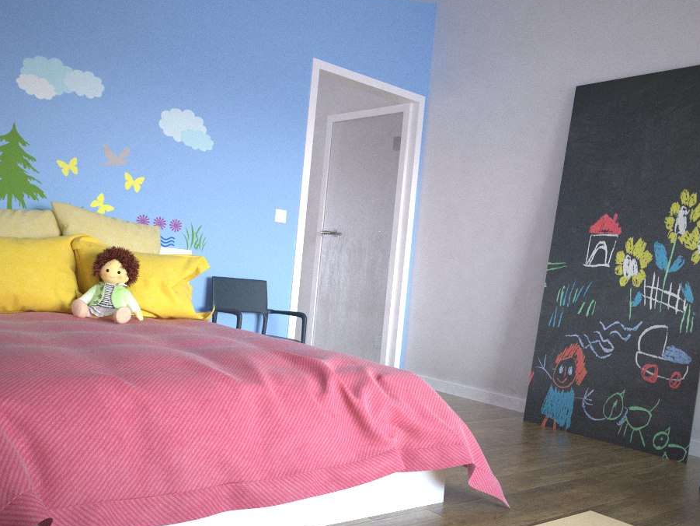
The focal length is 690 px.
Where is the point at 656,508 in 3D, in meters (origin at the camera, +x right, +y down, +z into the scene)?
(1.13, 0.90, 2.47)

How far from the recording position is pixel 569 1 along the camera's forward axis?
4306 millimetres

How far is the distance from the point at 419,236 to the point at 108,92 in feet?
7.86

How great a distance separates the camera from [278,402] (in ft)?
6.23

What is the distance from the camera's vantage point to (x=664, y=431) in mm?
3366

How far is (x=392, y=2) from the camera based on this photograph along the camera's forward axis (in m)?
4.93

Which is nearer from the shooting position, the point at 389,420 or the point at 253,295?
the point at 389,420

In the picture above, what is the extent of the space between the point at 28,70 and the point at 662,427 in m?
3.60

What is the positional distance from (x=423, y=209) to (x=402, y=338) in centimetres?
97

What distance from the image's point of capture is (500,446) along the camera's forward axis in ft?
10.7

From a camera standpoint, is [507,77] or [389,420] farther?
[507,77]

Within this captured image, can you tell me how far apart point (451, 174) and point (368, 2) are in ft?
4.27

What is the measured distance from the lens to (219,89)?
4.10 meters

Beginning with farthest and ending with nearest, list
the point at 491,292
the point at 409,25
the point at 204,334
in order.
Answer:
1. the point at 409,25
2. the point at 491,292
3. the point at 204,334

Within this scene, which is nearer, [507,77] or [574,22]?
[574,22]

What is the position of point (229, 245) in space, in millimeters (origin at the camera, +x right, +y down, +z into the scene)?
(-728, -104, 4182)

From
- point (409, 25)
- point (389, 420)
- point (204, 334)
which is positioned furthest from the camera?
point (409, 25)

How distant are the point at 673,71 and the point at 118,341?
3166 mm

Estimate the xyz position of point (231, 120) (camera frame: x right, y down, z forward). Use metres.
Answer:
(-0.71, -0.84, 4.16)

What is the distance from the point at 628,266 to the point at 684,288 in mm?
330

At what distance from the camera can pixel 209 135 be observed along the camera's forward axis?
4.07 meters

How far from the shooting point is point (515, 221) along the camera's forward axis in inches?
176

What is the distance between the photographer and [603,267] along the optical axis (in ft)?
12.5
